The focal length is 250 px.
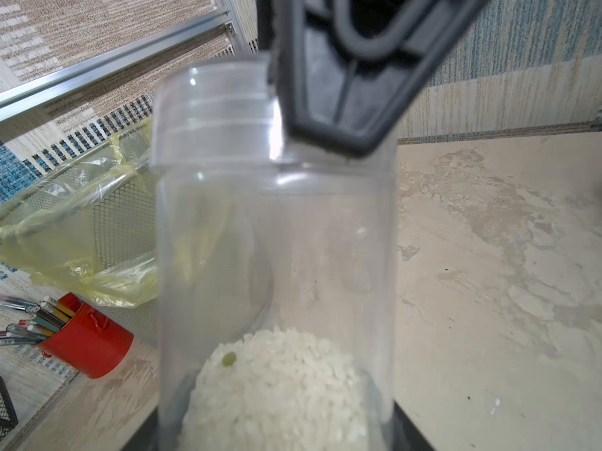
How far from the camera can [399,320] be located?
1.101 feet

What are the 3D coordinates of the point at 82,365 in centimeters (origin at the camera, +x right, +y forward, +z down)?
(-35.0, 38.1, 21.1)

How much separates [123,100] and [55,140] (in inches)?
5.47

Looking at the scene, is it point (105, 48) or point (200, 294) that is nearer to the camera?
point (200, 294)

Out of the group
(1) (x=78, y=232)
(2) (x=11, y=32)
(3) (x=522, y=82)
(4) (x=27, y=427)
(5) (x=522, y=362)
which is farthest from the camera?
(3) (x=522, y=82)

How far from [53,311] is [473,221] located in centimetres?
63.9

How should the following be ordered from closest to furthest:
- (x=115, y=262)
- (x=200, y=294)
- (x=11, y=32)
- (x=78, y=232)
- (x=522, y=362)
(x=200, y=294), (x=78, y=232), (x=115, y=262), (x=522, y=362), (x=11, y=32)

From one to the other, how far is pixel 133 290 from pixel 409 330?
1.034ft

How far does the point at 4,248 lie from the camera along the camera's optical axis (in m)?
0.20

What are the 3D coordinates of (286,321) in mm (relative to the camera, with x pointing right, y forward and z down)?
(-4, 66, 23)

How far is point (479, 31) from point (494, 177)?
258 millimetres

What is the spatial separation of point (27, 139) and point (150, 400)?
0.43 metres

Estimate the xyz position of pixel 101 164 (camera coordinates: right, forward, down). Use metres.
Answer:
(-0.298, 0.351, -0.086)

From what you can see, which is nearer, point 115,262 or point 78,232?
point 78,232

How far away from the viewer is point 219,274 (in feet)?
0.20

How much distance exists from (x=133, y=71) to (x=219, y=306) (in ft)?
1.98

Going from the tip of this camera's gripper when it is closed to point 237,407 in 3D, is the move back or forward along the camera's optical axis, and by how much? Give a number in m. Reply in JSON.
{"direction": "back", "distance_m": 0.039}

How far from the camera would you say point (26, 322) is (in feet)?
1.23

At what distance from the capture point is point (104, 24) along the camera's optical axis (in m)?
0.43

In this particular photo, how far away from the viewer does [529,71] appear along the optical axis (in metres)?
0.49

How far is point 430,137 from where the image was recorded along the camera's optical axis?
0.60m

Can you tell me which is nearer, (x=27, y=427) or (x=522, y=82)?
(x=27, y=427)

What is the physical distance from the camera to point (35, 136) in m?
0.37

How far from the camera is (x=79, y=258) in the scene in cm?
21.0

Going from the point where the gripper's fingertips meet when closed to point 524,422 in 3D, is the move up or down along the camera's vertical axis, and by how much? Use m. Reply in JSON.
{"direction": "down", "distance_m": 0.115}

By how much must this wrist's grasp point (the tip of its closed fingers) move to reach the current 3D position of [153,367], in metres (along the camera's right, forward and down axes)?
(-0.229, 0.296, 0.166)

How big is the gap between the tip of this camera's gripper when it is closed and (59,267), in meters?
0.24
